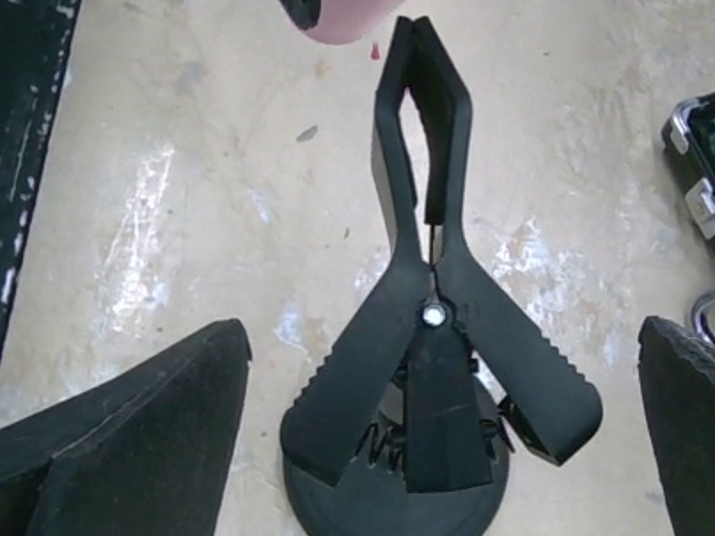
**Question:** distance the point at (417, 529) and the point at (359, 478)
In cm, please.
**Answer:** Best guess: 3.6 cm.

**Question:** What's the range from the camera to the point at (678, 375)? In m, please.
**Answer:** Depth: 0.121 m.

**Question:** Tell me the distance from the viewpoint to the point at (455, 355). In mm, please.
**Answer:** Looks like 125 mm.

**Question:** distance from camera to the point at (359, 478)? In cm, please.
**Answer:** It's roughly 36.7 cm from the lens.

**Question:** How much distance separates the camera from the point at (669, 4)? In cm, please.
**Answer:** Around 46.9 cm.

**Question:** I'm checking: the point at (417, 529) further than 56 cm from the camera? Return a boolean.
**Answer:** False

